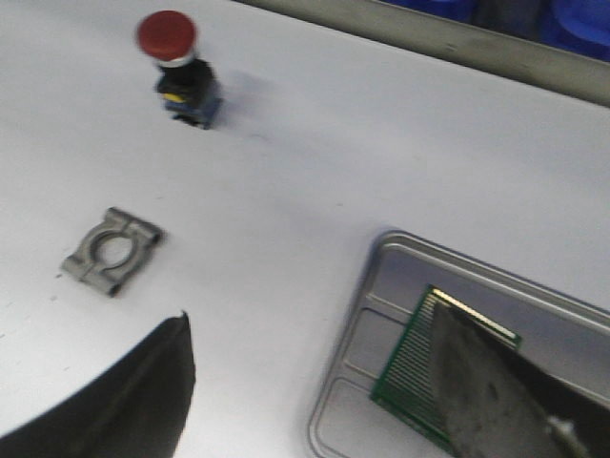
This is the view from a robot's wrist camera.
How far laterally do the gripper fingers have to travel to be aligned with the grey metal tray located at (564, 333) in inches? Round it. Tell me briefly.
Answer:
Close to 6 inches right.
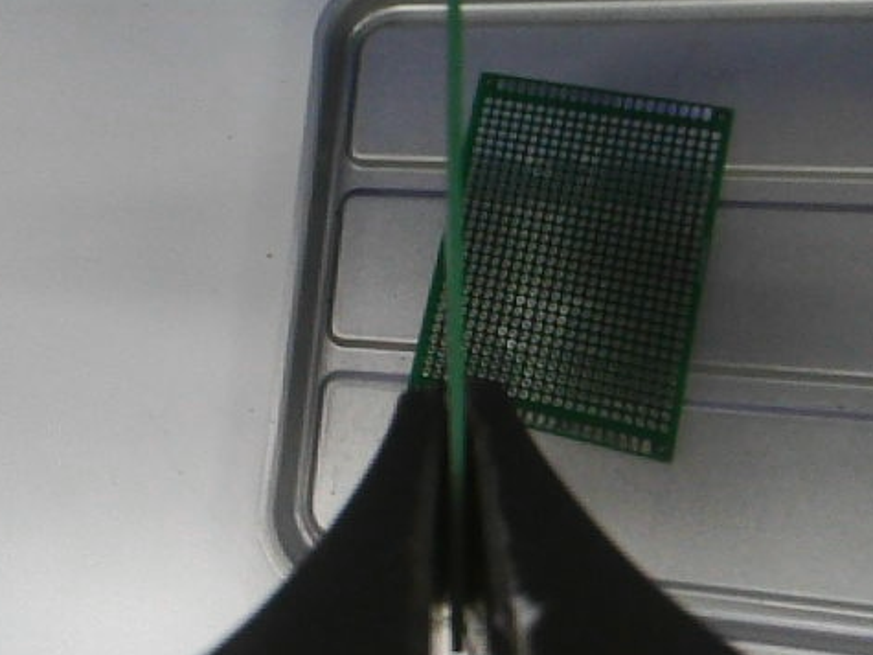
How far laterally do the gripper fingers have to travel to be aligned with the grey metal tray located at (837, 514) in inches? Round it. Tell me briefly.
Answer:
Close to 3 inches right.
